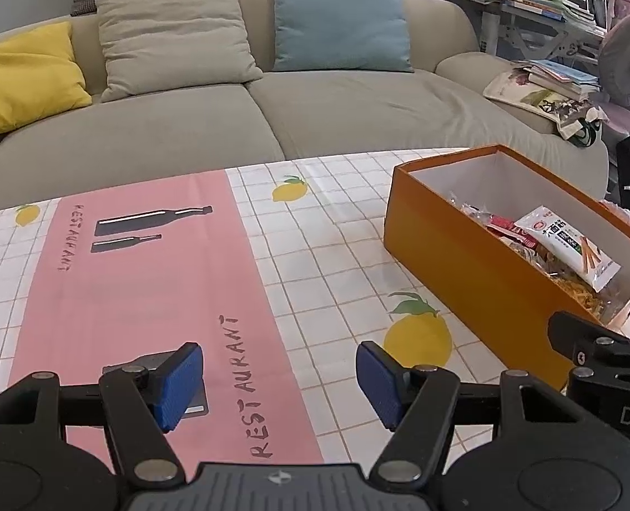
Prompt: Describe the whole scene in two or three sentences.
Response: A black gripper with blue pads reaches over a surface covered by a white grid-patterned cloth with lemons and a pink panel. An open orange box holding packaged items sits on the right. Behind it is a beige sofa with cushions, and reading material is piled near its right arm.

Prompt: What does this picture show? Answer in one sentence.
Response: It shows a gripper's view of a living area, with an open box of packaged items on a patterned cloth in front of a sofa.

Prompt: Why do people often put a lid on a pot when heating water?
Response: A lid traps heat, so the water boils sooner.

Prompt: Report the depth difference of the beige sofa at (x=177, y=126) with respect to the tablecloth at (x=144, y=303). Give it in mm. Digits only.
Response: 390

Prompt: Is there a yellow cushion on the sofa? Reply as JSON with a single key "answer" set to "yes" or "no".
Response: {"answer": "yes"}

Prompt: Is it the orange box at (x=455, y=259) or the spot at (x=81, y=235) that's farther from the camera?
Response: spot at (x=81, y=235)

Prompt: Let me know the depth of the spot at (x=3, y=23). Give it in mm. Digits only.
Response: 1044

